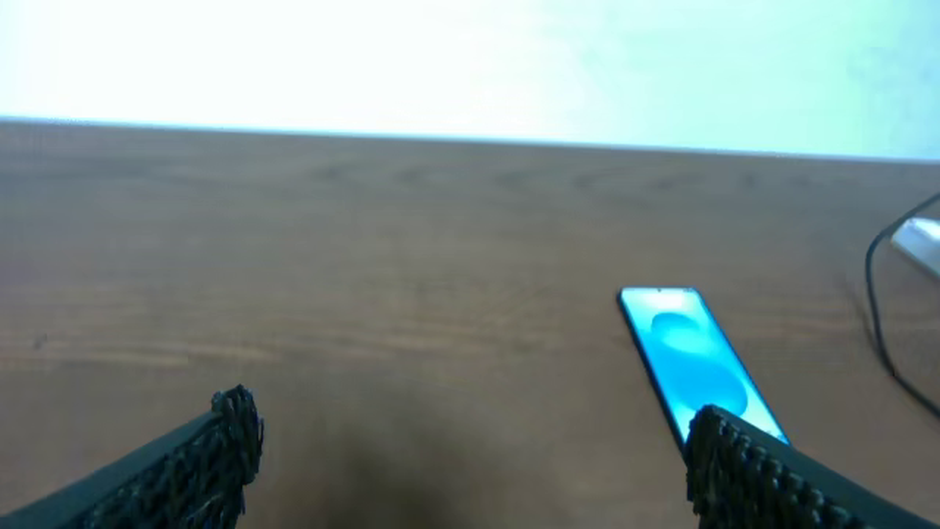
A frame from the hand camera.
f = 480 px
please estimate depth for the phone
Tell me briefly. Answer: Roughly 348mm.
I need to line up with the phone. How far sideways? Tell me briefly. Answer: Estimate: 166mm right.
